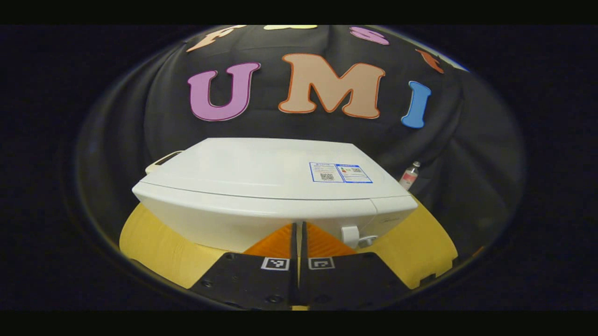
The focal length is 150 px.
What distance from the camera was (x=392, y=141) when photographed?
0.502 meters

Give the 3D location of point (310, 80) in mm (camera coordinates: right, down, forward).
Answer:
(36, -307, 378)

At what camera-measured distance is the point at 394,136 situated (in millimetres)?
491

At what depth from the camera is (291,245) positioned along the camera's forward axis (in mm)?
100

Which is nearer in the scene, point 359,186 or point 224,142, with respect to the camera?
point 359,186

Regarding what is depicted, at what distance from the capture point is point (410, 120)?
43.1 centimetres

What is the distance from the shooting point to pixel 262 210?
0.444ft

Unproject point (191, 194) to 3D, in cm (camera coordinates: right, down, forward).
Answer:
(-12.4, 3.3, 13.8)

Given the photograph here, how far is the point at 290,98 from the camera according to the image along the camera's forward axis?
1.351ft

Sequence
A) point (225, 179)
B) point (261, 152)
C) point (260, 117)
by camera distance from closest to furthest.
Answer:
point (225, 179) → point (261, 152) → point (260, 117)

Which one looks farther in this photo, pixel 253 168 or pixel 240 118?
pixel 240 118

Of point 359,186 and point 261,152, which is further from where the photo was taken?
point 261,152

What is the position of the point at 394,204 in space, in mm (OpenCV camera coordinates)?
(120, 49, 156)

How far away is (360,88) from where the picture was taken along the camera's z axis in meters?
0.388

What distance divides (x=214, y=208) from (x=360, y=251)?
345 mm

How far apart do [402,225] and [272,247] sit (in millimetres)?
469

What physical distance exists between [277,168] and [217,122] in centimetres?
40.9

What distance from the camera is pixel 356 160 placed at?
26.2cm

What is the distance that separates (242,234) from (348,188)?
151 millimetres

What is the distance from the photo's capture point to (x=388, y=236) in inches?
13.16

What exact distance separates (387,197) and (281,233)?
0.457 ft

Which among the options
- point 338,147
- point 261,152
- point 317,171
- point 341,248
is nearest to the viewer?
point 341,248

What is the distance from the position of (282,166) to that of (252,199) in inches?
3.30
